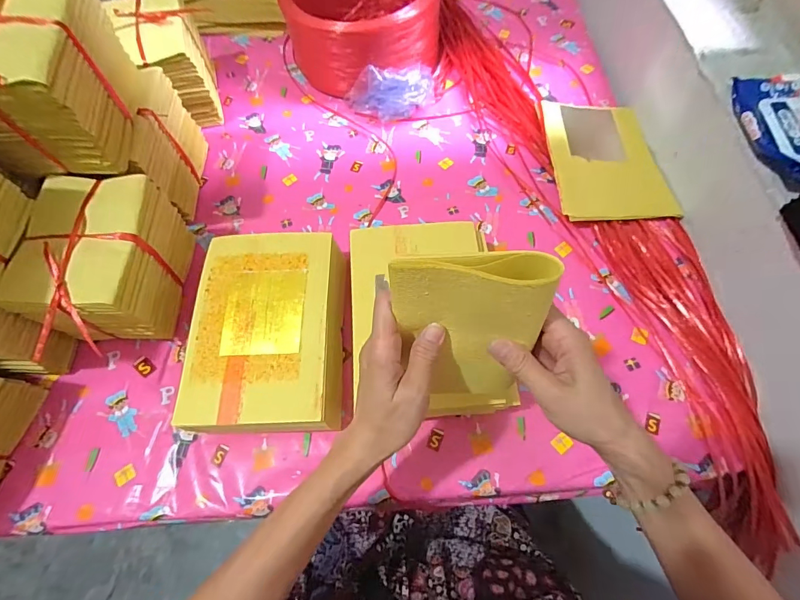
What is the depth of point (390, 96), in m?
0.62
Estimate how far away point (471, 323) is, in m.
0.29
